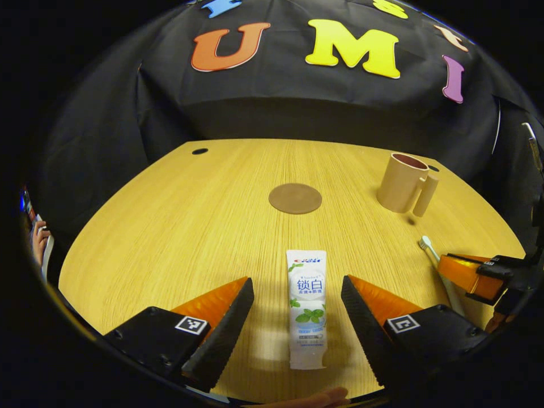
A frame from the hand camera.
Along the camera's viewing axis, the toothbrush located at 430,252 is 0.18 m out.
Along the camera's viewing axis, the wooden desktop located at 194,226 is 0.25 m out.
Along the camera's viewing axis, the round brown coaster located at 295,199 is 0.30 m out.
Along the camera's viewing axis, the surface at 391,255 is 0.19 m out.
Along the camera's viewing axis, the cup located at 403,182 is 0.23 m out.
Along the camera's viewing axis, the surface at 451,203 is 0.29 m out.
